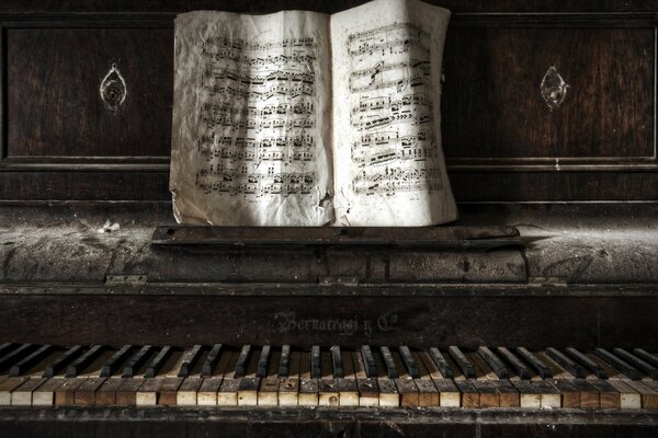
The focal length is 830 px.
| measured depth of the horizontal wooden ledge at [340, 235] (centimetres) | 110 |
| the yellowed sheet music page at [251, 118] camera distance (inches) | 48 |
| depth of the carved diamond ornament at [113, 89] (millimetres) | 1280 |
